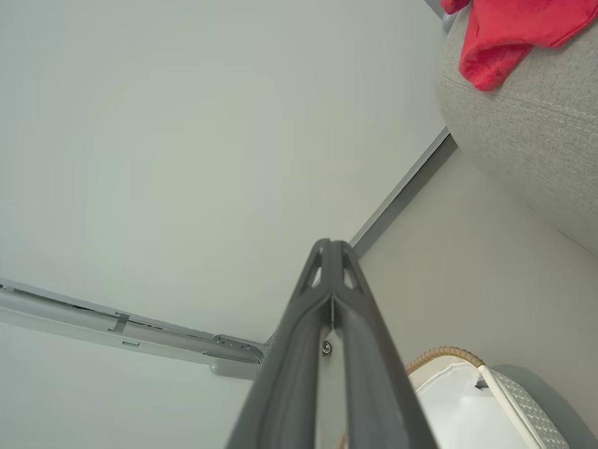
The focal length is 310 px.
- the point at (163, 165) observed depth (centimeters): 62.3
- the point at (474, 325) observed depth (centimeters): 49.4
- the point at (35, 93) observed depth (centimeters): 51.7
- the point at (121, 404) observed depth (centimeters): 63.0
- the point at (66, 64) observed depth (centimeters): 50.3
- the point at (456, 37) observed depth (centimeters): 29.7
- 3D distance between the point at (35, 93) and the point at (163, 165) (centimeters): 22.5
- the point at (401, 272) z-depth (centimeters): 69.7
